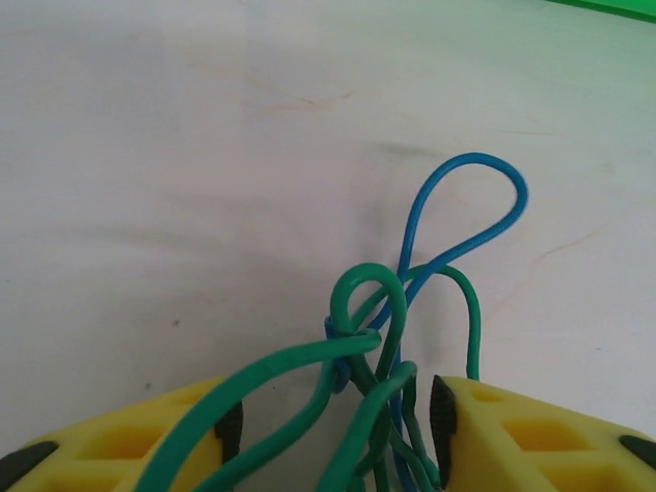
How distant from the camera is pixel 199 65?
5.13 inches

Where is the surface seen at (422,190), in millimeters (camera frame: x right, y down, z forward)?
(31, -18, 131)

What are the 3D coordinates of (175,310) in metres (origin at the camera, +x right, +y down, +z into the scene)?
(-0.040, 0.017, 0.107)

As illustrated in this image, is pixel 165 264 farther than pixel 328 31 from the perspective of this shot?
No

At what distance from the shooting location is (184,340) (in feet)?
0.344

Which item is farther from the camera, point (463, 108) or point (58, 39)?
point (463, 108)

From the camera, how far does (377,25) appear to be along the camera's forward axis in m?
0.153

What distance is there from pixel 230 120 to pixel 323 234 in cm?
4.6

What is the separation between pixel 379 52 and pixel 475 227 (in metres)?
0.073

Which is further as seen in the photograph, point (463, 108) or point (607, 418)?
point (463, 108)

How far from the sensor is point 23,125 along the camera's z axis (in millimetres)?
112

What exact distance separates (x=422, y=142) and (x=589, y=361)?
0.090m

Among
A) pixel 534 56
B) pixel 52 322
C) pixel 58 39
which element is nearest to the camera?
pixel 52 322

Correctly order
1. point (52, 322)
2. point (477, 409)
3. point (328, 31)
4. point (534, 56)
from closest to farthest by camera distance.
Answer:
1. point (477, 409)
2. point (52, 322)
3. point (328, 31)
4. point (534, 56)

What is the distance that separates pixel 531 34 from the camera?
0.561 ft

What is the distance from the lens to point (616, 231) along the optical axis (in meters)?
0.149

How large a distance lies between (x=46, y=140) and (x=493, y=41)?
164mm

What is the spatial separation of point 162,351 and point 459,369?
8.3 cm

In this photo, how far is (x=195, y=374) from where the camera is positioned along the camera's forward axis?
0.103 m

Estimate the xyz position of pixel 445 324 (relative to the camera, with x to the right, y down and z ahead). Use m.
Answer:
(0.035, 0.024, 0.123)

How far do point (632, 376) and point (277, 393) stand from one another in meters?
0.116

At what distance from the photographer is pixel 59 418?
9.4 centimetres

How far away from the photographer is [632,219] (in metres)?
0.152
